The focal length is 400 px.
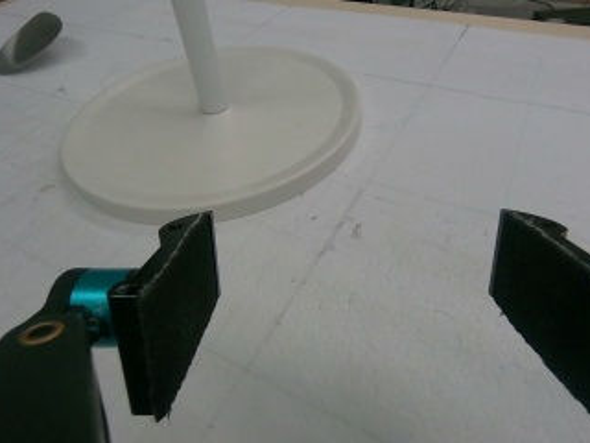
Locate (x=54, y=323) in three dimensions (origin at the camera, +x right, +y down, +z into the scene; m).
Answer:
(-0.039, 0.017, 0.066)

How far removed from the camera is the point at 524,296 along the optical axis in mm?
87

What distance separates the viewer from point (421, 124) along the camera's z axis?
270mm

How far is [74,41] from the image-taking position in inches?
17.26

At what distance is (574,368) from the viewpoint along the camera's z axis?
0.238 ft

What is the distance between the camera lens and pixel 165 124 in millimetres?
278

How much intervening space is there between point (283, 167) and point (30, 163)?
0.592 ft

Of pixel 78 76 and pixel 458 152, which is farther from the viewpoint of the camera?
pixel 78 76

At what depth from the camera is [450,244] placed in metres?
0.195

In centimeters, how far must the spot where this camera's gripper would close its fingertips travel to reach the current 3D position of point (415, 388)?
7.5

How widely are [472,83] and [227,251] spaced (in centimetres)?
23.0

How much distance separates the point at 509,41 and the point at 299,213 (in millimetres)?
276

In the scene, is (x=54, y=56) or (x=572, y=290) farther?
(x=54, y=56)

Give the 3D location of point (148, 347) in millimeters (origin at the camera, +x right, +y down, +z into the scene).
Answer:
(-25, 21, 69)

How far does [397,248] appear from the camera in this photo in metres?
0.197

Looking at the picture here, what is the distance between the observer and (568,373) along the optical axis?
0.074 metres

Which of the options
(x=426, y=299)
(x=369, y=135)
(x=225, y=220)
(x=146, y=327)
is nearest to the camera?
(x=146, y=327)

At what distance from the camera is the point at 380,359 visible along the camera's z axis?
0.158 m

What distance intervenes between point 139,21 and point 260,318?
432mm

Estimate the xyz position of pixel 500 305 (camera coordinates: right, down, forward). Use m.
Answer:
(0.052, 0.021, 0.099)

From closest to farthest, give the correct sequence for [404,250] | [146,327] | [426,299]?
[146,327] → [426,299] → [404,250]

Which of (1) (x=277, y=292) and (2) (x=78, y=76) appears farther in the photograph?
(2) (x=78, y=76)

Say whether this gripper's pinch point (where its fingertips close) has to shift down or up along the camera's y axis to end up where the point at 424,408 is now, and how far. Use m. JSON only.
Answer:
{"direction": "down", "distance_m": 0.062}

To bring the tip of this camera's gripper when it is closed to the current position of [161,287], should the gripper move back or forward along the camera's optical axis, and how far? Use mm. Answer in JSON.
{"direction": "back", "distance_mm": 37}

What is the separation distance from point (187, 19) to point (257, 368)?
20.0 cm

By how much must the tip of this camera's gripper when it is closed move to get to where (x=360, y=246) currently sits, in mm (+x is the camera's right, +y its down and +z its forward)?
(19, 6, 88)

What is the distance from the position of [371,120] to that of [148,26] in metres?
0.314
